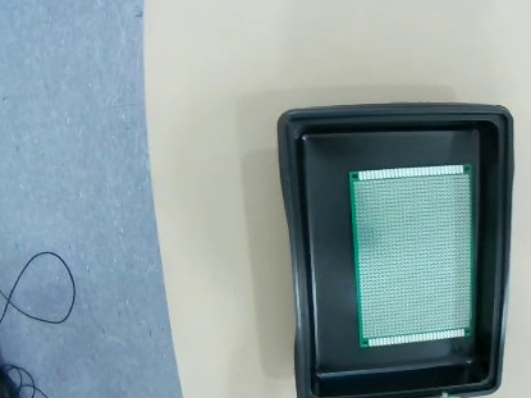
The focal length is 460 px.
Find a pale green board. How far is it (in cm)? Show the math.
Position in the image: (413, 254)
Opposite edges: (409, 168), (420, 342)
Span in the image = √((420 - 409)² + (342 - 168)²) = 174 px
True span ≈ 11.8 cm
Distance = focal length · true span / span in the image = 460 · 11.8 / 174 = 31.2 cm
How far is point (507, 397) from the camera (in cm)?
33.0
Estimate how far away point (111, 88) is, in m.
1.052
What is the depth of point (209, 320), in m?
0.306
